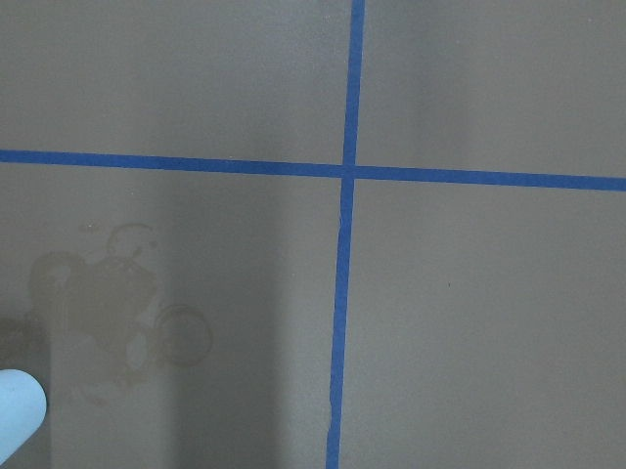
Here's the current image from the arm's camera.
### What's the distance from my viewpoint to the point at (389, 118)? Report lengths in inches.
13.7

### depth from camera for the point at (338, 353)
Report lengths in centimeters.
35.5

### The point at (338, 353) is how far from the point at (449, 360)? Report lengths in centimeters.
8.6

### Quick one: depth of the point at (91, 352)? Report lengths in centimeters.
36.3

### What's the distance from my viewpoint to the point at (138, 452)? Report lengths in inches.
14.3

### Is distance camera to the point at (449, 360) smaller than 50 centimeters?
Yes

